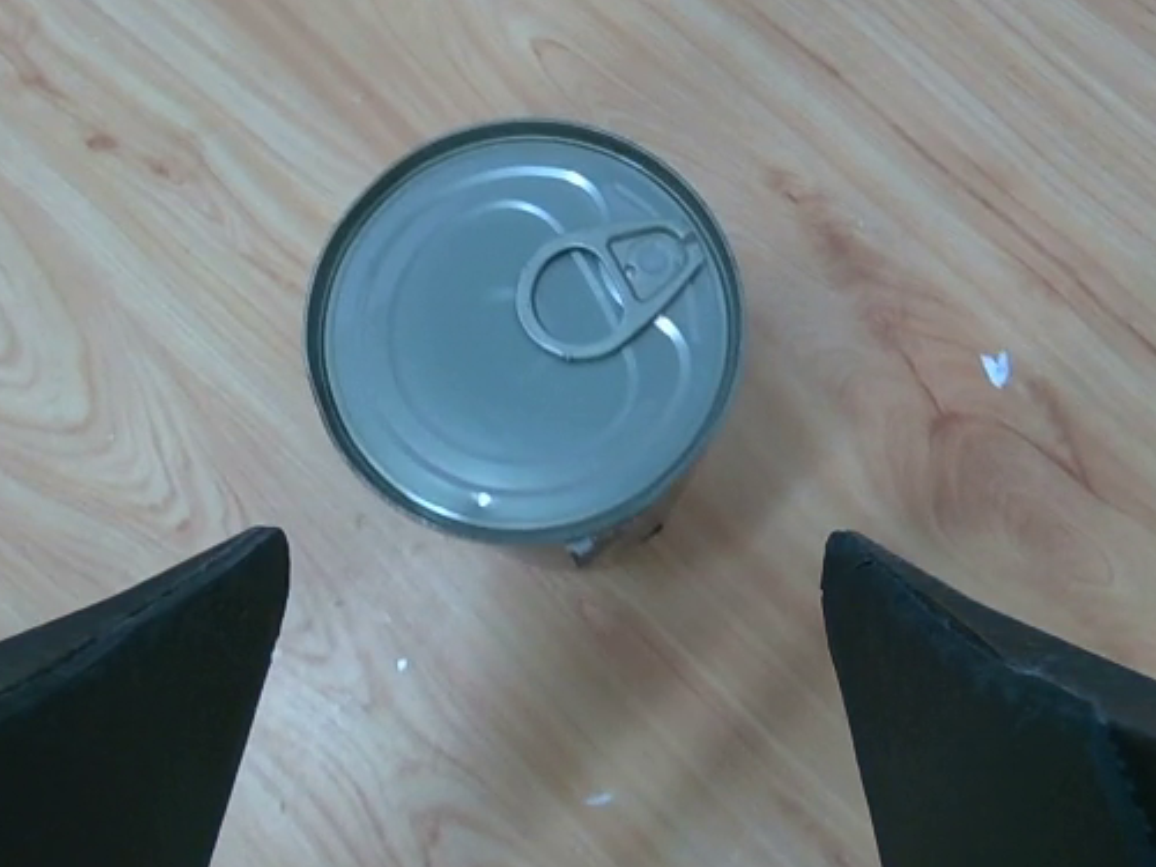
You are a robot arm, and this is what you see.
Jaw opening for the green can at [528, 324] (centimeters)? ~7.5 cm
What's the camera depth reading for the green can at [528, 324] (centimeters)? ~15.4 cm
